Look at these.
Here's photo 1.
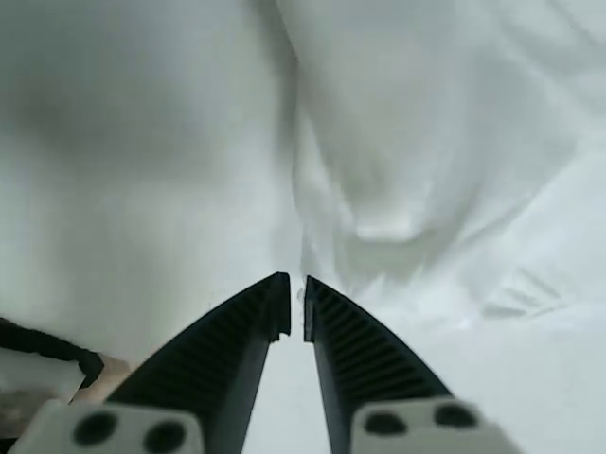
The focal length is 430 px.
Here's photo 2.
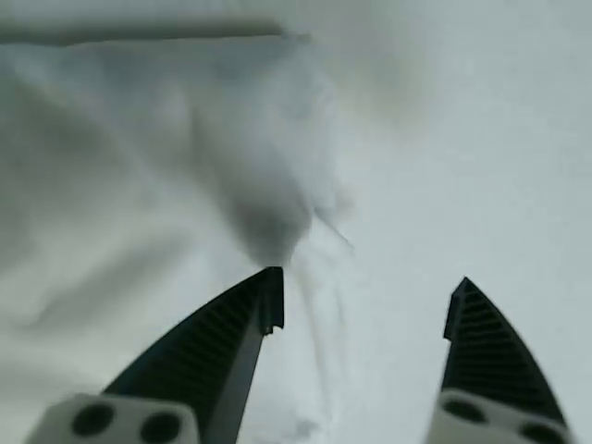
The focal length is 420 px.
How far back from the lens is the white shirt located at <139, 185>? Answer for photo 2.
16.1 cm
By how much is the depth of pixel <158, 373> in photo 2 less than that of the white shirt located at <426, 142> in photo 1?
6.5 cm
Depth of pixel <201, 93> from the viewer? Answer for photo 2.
15.5 cm
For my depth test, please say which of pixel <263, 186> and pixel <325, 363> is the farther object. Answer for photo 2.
pixel <325, 363>
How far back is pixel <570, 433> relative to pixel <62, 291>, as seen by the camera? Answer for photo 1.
3.9 cm
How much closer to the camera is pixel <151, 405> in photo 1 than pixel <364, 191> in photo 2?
9.9 cm
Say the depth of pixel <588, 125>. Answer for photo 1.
14.8 cm
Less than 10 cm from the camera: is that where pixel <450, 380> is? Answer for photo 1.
nope
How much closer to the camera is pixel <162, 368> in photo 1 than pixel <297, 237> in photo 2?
8.8 cm
